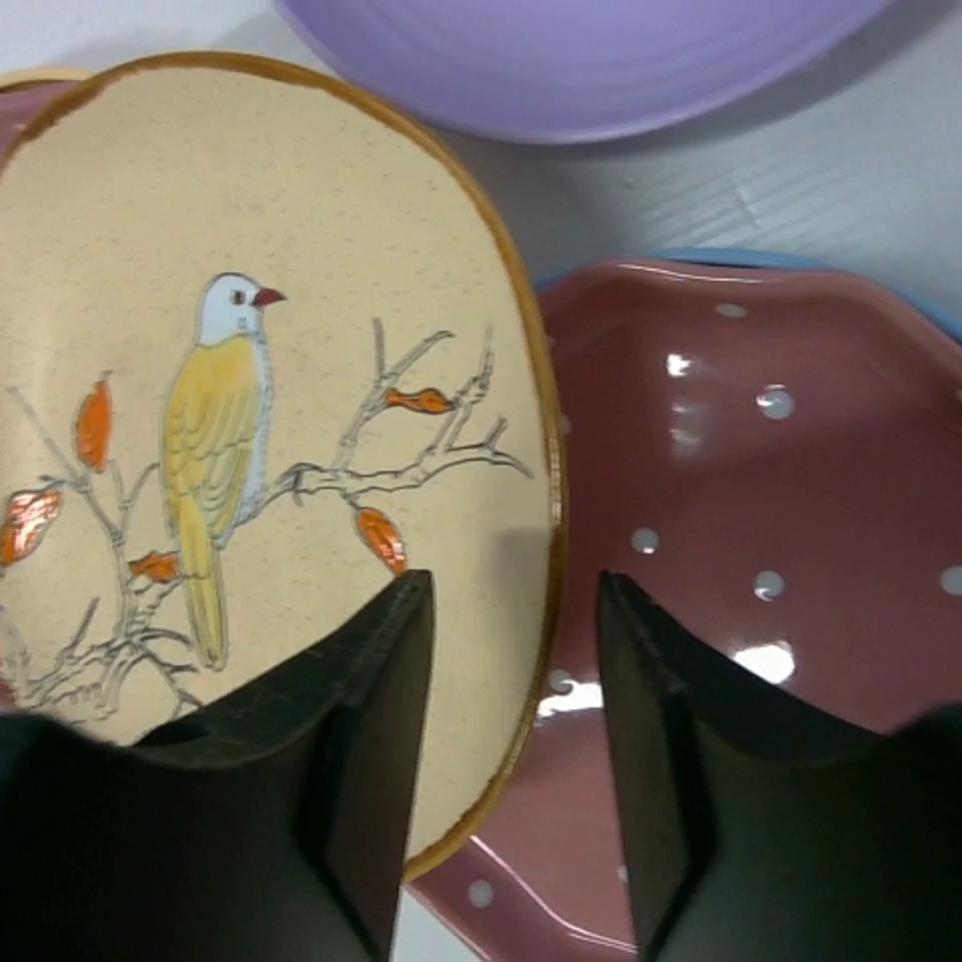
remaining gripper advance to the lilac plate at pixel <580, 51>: 109mm
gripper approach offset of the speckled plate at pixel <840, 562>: 16mm
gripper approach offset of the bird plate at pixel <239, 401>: 59mm
